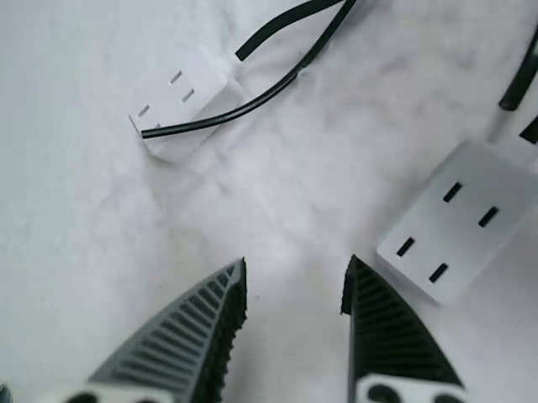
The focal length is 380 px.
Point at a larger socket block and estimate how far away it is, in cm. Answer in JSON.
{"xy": [455, 222], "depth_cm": 13.0}
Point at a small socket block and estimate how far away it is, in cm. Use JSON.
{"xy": [181, 100], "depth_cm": 16.1}
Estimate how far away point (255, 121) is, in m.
0.166
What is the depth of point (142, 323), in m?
0.179
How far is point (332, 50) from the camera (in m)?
0.156
